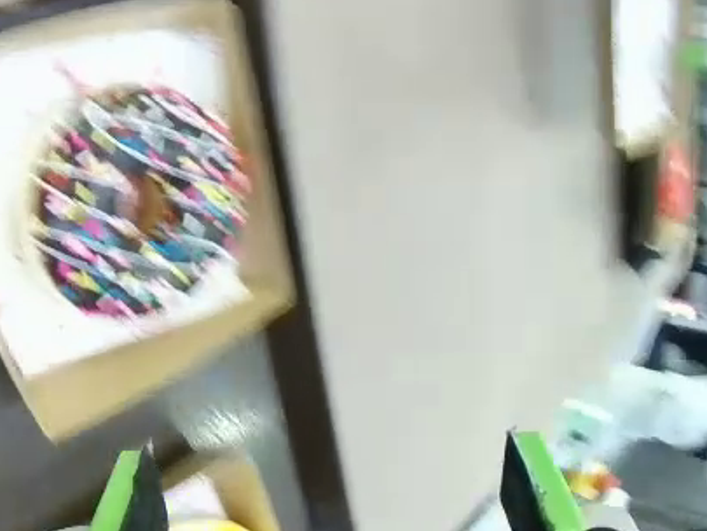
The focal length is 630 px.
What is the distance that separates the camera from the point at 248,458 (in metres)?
0.33

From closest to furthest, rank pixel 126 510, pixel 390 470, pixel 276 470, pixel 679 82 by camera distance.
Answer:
pixel 126 510
pixel 276 470
pixel 390 470
pixel 679 82

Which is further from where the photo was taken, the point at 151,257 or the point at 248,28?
the point at 248,28

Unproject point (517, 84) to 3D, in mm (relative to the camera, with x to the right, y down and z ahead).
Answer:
(133, -146, 488)

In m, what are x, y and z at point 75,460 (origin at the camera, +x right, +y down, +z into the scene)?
(-0.127, 0.090, 0.262)

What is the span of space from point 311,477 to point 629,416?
72.6 centimetres

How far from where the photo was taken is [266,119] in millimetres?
287

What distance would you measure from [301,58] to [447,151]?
0.480 feet

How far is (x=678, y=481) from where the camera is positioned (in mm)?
3472

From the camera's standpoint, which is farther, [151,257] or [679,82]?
[679,82]

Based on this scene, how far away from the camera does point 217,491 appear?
0.31m

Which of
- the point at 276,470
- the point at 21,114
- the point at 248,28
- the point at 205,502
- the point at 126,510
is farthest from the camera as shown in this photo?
the point at 276,470

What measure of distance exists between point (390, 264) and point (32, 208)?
0.807 feet

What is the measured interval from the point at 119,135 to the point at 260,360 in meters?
0.16

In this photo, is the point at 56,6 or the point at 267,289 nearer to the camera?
the point at 56,6

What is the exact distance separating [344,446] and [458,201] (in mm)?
189

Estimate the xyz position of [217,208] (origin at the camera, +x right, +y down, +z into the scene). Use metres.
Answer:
(-0.054, -0.023, 0.248)

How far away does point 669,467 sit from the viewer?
3.54 meters

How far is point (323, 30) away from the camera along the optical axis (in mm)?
334

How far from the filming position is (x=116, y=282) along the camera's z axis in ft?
0.73

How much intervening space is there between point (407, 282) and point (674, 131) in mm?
511

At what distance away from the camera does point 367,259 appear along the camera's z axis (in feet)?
1.28

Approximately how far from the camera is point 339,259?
37.2 centimetres
